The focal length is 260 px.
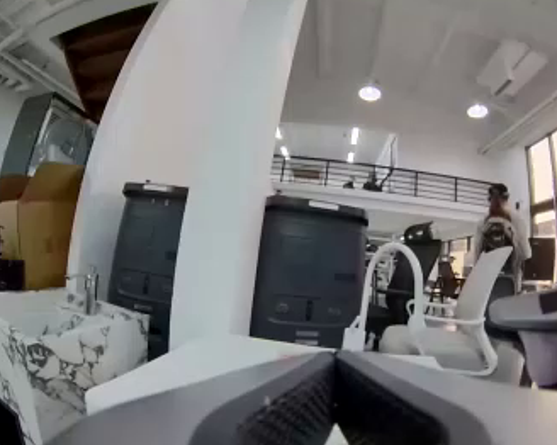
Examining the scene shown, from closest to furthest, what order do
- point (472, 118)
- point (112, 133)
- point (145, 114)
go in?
1. point (112, 133)
2. point (145, 114)
3. point (472, 118)

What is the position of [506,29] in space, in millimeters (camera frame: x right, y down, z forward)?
(4069, -3748, 2942)

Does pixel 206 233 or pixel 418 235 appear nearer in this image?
pixel 206 233

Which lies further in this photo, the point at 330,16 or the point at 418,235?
the point at 330,16

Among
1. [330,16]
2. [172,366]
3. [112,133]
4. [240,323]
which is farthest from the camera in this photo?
[330,16]

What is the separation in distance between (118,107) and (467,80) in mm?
6544

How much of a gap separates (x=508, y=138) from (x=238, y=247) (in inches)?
278.76

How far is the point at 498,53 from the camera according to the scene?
3361 millimetres

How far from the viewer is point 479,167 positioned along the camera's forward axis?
5.267 m

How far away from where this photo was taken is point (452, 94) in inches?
191.95

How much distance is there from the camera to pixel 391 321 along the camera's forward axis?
54.12 inches

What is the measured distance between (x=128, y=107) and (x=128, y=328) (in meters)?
1.252

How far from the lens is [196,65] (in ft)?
6.100

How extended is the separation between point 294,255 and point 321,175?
19.097 ft

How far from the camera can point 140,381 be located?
16.50 inches

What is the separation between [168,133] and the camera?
68.93 inches

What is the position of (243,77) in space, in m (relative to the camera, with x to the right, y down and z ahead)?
(-0.146, -0.553, 0.918)

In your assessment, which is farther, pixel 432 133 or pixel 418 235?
pixel 432 133

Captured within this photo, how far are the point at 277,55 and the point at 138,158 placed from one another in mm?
1062

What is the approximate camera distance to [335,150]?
21.861ft

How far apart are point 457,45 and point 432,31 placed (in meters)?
0.633

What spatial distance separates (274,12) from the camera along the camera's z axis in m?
0.964

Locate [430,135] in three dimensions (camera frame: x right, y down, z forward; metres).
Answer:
(3.898, -2.354, 5.759)
